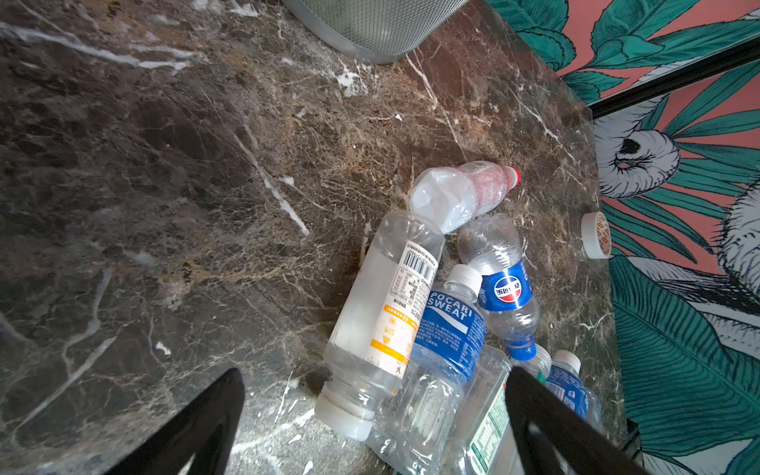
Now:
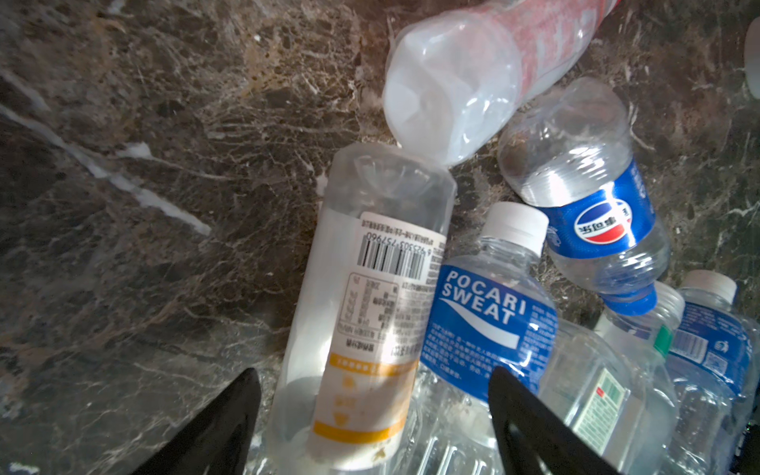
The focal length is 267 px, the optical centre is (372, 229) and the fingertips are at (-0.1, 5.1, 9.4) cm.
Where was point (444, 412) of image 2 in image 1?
[427, 364]
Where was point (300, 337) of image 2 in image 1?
[355, 302]
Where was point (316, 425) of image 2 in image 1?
[372, 341]
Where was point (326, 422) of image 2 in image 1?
[378, 340]
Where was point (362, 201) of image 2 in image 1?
[407, 235]
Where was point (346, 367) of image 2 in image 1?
[392, 312]
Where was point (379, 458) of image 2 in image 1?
[397, 372]
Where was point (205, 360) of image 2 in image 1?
[283, 312]
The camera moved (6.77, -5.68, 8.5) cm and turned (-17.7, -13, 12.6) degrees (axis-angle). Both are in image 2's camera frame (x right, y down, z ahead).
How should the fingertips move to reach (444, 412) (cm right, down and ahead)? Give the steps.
Same point in image 1: (427, 364)
Lens distortion: small
Without the rotation = (427, 364) rotated by (17.7, 13, -12.6) degrees = (505, 258)
Parallax in y = 258 − 412 = -154 px
Pixels from centre = 258 − 229 = 29 px
Depth = (focal length × move down − pixels from centre × move ahead) ÷ parallax = (267 × (-5.68) − 29 × 8.5) ÷ (-154) = (-1516.56 − 246.5) ÷ (-154) = -1763.06 ÷ (-154) = 11.4 cm
Right of the camera ≈ 3.1 cm
Down from the camera ≈ 7.3 cm
Offset = (right, down, depth) − fingertips = (3.1, 7.3, 11.4) − (-0.1, 5.1, 9.4) = (3.2, 2.2, 2.0) cm
Would the fingertips close on that exact spot? no
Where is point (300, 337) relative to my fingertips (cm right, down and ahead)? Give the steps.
Same point in image 1: (355, 302)
Lens distortion: small
Without the rotation = (355, 302) rotated by (17.7, 13, -12.6) degrees = (423, 214)
Parallax in x = 423 − 300 = 123 px
Pixels from centre = 423 − 372 = 51 px
Depth = (focal length × move right − pixels from centre × move ahead) ÷ parallax = (267 × 6.77 − 51 × 8.5) ÷ 123 = (1807.59 − 433.5) ÷ 123 = 1374.09 ÷ 123 = 11.2 cm
Right of the camera ≈ -3.0 cm
Down from the camera ≈ 4.2 cm
Offset = (right, down, depth) − fingertips = (-3.0, 4.2, 11.2) − (-0.1, 5.1, 9.4) = (-2.9, -0.9, 1.8) cm
Would the fingertips close on that exact spot? no
